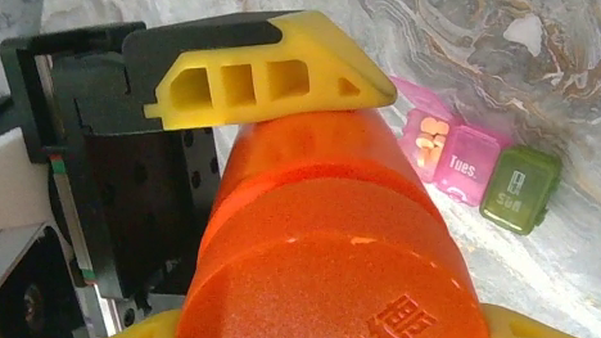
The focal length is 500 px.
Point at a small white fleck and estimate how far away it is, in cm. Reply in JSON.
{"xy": [523, 34], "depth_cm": 26.1}
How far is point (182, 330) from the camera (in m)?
0.07
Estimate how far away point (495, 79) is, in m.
0.28
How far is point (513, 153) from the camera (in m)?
0.25
